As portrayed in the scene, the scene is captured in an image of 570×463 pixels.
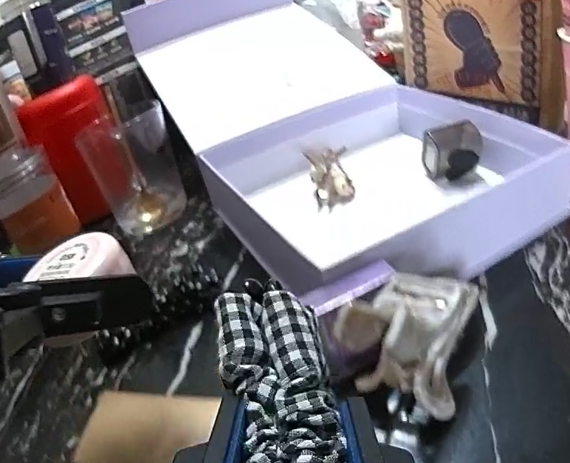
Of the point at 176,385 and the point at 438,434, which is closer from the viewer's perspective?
the point at 438,434

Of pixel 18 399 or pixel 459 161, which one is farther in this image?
pixel 459 161

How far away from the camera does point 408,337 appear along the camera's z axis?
0.507ft

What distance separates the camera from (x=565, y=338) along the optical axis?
0.712 feet

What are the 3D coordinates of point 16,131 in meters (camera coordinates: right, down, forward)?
(-0.271, -0.110, 0.398)

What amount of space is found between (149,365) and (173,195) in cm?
19.3

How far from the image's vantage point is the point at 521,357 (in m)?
0.216

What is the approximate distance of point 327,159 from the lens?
382 millimetres

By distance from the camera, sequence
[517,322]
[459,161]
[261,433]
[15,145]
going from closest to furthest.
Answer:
[261,433]
[517,322]
[459,161]
[15,145]

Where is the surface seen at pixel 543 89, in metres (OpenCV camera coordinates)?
(0.234, -0.138, 0.356)

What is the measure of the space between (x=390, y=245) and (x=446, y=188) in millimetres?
162

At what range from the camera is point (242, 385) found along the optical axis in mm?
119

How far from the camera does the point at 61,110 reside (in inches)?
16.52

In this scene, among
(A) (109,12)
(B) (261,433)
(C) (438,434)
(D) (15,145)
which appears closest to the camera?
(B) (261,433)

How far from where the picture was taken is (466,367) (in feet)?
0.728

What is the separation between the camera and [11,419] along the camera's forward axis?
0.856ft

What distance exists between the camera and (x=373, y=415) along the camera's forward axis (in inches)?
8.34

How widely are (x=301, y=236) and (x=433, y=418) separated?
0.188 metres

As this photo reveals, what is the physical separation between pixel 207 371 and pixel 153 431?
79mm

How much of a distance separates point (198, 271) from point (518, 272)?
0.218 meters

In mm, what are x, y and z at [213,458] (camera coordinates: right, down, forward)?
(-16, 48, 87)

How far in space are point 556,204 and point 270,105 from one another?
276mm

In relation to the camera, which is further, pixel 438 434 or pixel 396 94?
pixel 396 94
